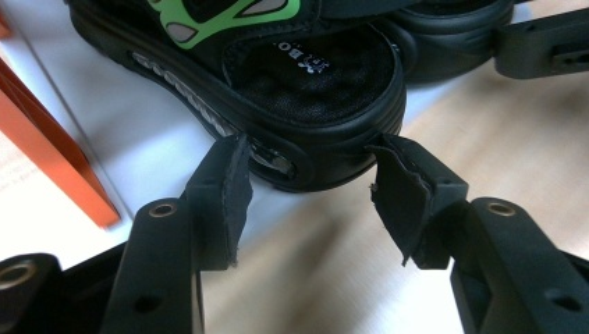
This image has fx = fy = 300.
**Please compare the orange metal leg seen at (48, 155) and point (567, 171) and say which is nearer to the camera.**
the orange metal leg seen at (48, 155)

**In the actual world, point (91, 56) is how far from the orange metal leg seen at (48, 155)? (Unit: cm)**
8.7 centimeters

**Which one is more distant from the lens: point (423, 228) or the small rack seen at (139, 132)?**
the small rack seen at (139, 132)

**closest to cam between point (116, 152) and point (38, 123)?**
point (38, 123)

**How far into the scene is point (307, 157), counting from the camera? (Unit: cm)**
10.3 centimeters

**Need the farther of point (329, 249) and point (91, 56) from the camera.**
point (91, 56)

